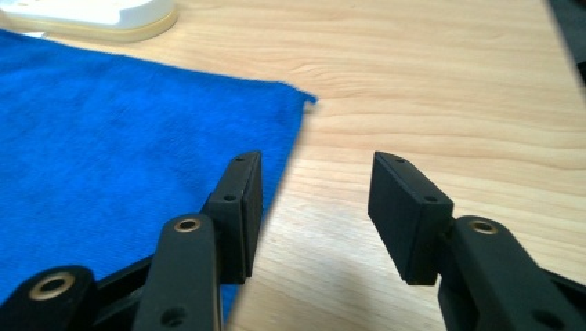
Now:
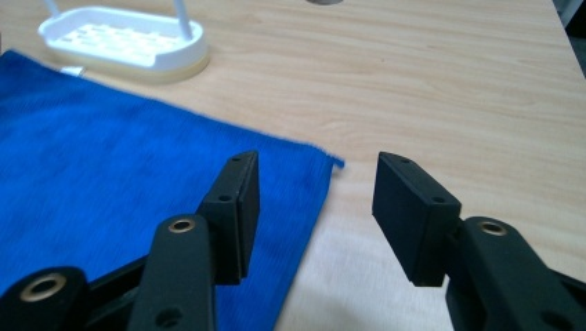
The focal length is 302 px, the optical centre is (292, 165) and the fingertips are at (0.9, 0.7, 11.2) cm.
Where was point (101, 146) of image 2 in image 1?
[70, 104]
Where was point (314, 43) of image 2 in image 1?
out of view
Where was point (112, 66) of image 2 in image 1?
[75, 28]
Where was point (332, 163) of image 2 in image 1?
[304, 98]
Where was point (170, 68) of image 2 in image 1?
[137, 24]
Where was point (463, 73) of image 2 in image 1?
[433, 14]
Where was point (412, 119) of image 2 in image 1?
[383, 57]
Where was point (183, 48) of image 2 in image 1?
[147, 3]
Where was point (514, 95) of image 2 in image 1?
[482, 30]
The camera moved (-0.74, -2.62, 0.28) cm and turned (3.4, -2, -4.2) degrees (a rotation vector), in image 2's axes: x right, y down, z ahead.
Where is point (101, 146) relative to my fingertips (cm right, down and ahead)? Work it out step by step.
In image 1: (70, 104)
Lens distortion: small
Without the rotation = (70, 104) rotated by (-3.4, 2, 4.2) degrees = (92, 109)
Disparity in y = 109 − 146 = -37 px
Pixels from centre = 109 − 165 = -56 px
Depth = (focal length × move down − pixels from centre × move ahead) ÷ disparity = (302 × (-2.62) − (-56) × 0.28) ÷ (-37) = (-791.24 − (-15.68)) ÷ (-37) = -775.56 ÷ (-37) = 21.0 cm
Right of the camera ≈ -13.5 cm
Down from the camera ≈ -1.3 cm
Offset = (right, down, depth) − fingertips = (-13.5, -1.3, 21.0) − (0.9, 0.7, 11.2) = (-14.4, -2.0, 9.8) cm
Between the fingers? no
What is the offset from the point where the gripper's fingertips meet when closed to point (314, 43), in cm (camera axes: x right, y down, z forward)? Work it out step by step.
In image 1: out of view, so can't triangulate
Depth ≈ 28.8 cm
Right of the camera = (x − centre x) × depth ÷ focal length = (314 − 292) × 28.8 ÷ 302 = 2.1 cm
Down from the camera = (y − centre y) × depth ÷ focal length = (43 − 165) × 28.8 ÷ 302 = -11.6 cm
Offset = (right, down, depth) − fingertips = (2.1, -11.6, 28.8) − (0.9, 0.7, 11.2) = (1.2, -12.3, 17.6) cm
Between the fingers? no
